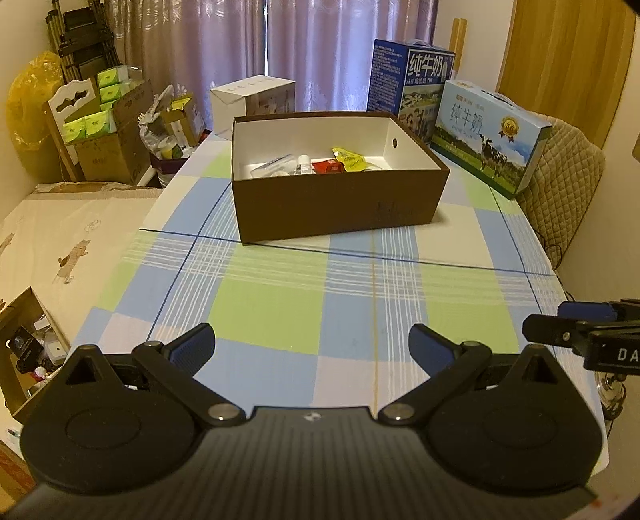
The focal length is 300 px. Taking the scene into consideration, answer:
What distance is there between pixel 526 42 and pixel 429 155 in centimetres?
52.4

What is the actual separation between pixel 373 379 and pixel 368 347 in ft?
0.145

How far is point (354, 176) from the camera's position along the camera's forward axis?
16.07 inches

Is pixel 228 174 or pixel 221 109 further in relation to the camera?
pixel 221 109

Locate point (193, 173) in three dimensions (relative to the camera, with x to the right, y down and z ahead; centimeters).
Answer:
(-26.0, -17.7, 60.2)

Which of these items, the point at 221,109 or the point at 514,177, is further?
the point at 221,109

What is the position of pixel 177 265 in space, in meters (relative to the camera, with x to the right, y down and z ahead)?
(-0.209, 0.018, 0.428)

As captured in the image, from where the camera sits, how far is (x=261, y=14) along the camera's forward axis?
3.671ft

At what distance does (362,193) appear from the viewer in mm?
434

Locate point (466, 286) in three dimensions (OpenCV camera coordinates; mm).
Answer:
(243, 52, 423)

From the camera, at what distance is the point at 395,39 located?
1.163m

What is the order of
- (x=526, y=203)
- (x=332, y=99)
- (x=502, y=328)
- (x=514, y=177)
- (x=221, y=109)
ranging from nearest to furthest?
1. (x=502, y=328)
2. (x=514, y=177)
3. (x=221, y=109)
4. (x=526, y=203)
5. (x=332, y=99)

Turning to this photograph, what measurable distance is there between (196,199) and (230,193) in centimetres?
6.7

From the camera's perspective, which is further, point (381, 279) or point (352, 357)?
point (381, 279)

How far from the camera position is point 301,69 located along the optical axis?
1379 millimetres

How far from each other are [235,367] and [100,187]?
3.811ft

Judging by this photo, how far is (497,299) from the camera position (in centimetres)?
40.6

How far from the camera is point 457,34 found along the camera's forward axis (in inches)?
30.69

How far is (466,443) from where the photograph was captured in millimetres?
45

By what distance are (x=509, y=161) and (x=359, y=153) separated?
1.183ft

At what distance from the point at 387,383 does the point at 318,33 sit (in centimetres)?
156.2

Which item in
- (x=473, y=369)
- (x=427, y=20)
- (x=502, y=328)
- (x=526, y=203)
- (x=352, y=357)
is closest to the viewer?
(x=473, y=369)

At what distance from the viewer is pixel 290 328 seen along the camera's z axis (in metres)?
0.367
